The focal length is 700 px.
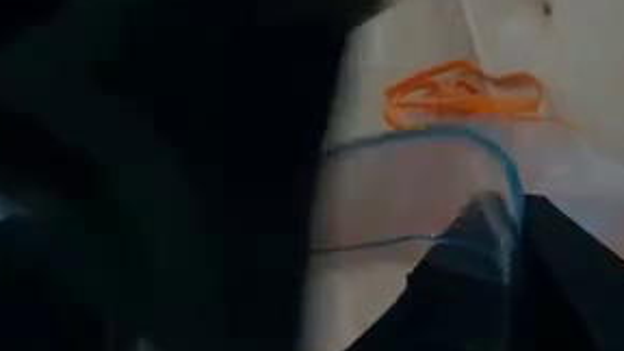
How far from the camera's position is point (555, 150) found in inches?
11.12

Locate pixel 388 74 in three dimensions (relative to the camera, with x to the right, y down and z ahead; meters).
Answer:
(0.039, -0.051, 0.347)

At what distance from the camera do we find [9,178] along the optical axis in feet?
0.35

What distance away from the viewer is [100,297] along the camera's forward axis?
112 mm

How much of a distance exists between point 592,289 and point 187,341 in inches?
2.44

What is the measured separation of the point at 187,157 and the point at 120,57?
1.6cm

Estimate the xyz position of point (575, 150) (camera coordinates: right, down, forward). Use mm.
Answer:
(110, -10, 279)

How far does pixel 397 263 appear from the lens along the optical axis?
0.30 m

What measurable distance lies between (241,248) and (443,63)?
0.801 ft

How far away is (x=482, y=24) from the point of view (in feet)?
1.07

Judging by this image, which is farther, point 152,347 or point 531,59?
point 531,59

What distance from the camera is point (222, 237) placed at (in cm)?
10.6

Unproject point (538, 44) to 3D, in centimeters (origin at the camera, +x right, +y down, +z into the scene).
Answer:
(10.4, -6.0, 30.8)

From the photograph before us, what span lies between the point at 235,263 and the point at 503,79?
233 millimetres

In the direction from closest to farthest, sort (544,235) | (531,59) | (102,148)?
(544,235) → (102,148) → (531,59)

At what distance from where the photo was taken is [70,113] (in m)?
0.10

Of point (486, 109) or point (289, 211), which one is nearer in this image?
point (289, 211)

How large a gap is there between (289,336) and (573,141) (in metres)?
0.21

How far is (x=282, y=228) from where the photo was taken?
0.11 m

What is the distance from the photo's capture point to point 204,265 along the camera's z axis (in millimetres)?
106

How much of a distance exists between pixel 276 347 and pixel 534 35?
0.792 feet

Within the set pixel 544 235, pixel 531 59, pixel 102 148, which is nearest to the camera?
pixel 544 235

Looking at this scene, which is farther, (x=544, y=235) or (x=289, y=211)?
(x=289, y=211)
